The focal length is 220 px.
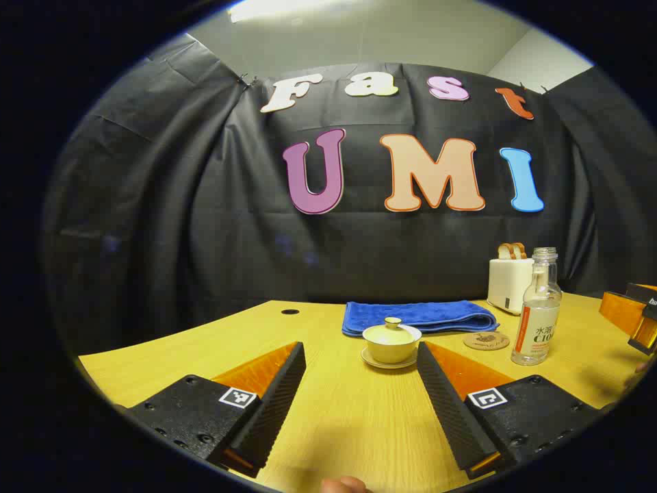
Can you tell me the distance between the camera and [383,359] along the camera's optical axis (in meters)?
0.261

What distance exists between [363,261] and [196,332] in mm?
543

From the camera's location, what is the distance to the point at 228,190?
2.396 ft

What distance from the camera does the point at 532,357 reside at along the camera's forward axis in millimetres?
163

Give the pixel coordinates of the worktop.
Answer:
(336, 418)

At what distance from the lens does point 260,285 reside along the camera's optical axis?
77.9 cm

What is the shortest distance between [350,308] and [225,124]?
91.1 cm

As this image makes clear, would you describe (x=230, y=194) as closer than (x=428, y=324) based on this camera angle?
No

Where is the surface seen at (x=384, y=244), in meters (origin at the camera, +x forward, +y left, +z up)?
(0.685, -0.175, 0.006)

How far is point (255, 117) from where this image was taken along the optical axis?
774 millimetres

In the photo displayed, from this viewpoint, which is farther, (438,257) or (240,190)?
(240,190)

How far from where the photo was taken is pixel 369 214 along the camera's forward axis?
0.688m

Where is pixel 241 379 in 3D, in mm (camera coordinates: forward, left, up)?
(89, 50, -77)

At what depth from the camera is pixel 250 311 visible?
1.958 feet

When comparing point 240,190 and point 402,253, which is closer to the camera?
point 402,253

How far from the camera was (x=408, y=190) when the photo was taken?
0.648 meters

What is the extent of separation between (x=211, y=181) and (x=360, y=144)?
54.6 centimetres

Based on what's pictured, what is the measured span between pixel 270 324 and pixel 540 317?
1.729ft
